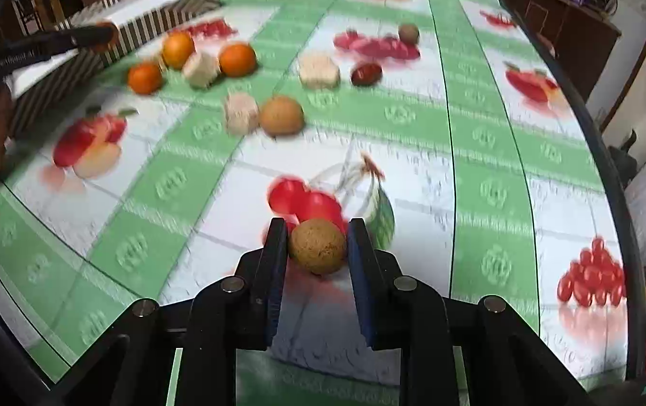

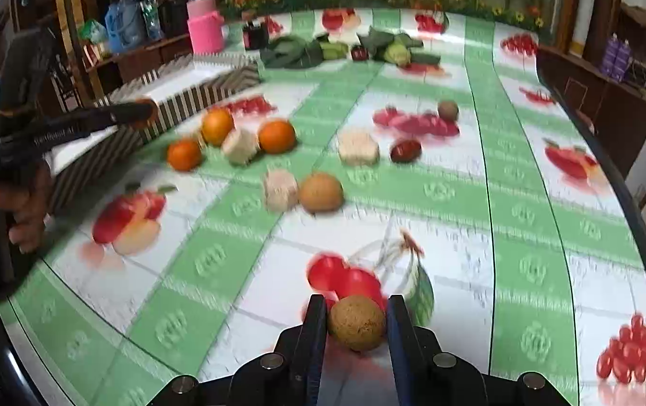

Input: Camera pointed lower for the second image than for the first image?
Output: No.
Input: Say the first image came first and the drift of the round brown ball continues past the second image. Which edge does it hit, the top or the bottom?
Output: The bottom.
